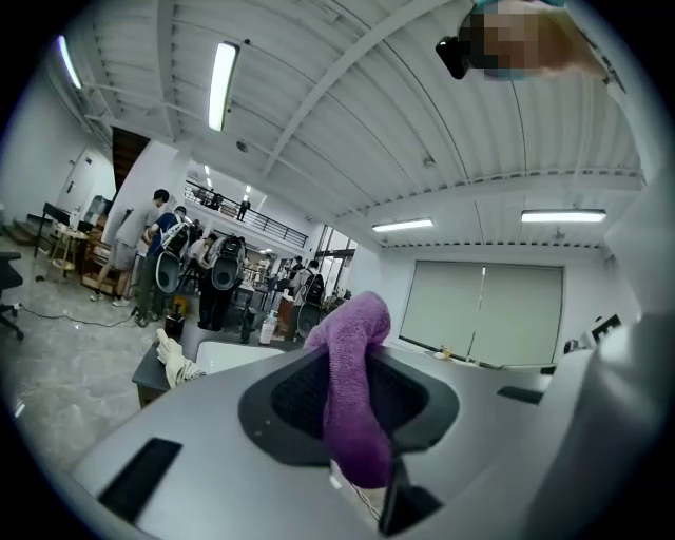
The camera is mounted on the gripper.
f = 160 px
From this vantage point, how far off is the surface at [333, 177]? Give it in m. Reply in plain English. Somewhere near 2.42 metres.
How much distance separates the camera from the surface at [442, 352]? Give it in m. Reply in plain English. It's about 2.58 metres away.
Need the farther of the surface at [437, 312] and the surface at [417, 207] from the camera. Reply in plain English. The surface at [437, 312] is deeper.
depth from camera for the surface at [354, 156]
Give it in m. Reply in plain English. Depth: 1.86 metres.
